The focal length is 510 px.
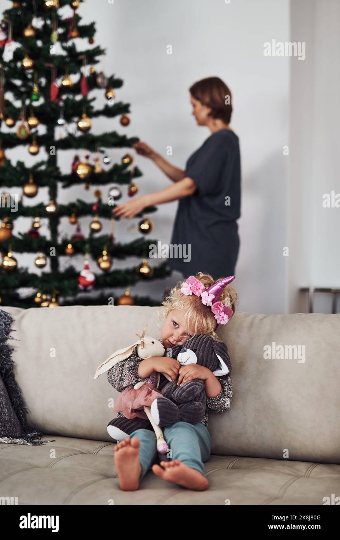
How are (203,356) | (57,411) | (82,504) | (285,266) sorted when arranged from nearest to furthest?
(82,504), (203,356), (57,411), (285,266)

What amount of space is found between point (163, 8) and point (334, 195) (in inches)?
66.6

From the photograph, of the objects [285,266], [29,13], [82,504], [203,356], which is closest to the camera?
[82,504]

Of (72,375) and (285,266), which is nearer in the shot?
(72,375)

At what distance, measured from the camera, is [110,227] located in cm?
354

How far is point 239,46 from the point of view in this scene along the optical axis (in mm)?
3246

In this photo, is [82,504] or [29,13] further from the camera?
[29,13]

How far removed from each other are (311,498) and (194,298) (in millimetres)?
567

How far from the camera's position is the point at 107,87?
2740 mm

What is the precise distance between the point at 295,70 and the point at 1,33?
5.77 feet

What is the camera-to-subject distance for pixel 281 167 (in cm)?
317

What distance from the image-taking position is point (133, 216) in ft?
9.20

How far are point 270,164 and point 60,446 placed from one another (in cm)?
233

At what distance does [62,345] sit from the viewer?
1.57 meters

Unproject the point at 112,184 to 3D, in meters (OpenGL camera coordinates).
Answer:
(-0.40, 0.60, -3.58)

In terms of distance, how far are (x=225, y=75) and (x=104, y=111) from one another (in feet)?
3.26

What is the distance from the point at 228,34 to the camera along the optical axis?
10.7ft

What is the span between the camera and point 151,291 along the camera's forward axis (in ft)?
11.5

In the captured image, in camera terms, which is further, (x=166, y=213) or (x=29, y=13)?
(x=166, y=213)

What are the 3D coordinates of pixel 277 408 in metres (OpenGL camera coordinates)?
(0.28, -0.36, -1.30)

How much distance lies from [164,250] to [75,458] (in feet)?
7.06

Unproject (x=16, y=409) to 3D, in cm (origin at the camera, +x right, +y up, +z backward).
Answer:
(-46, -42, -152)
